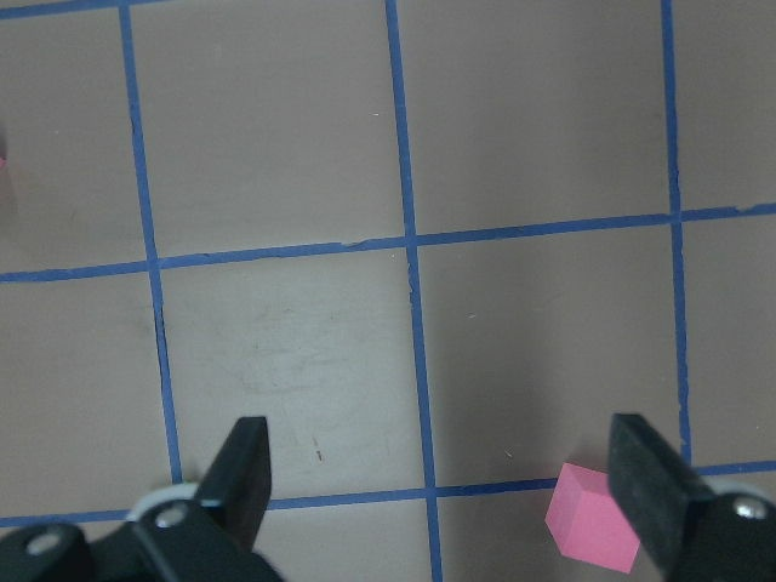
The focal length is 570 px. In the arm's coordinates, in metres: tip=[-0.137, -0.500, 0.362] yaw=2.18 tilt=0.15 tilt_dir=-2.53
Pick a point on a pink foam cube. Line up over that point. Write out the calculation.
Pink foam cube: pixel (592, 530)
Going straight down, the gripper lands at: (420, 309)
Gap right in the picture ≈ 0.141 m
Gap up in the picture ≈ -0.182 m
Picture right, in the arm's axes = (cos(yaw), sin(yaw)) = (cos(2.18), sin(2.18)) = (-0.572, 0.820)
Picture up, in the arm's axes = (-sin(yaw), cos(yaw)) = (-0.820, -0.572)
Move = gap right × picture right + gap up × picture up = 0.141 × (-0.572, 0.820) + (-0.182) × (-0.820, -0.572) = (0.069, 0.220) m
New position = tip + move = (-0.137, -0.500) + (0.069, 0.220) = (-0.068, -0.280) m
Length of the move = √(0.069² + 0.220²) = 0.231 m
Lined up already (within 0.02 m)? 0.231 ≥ 0.02, so no
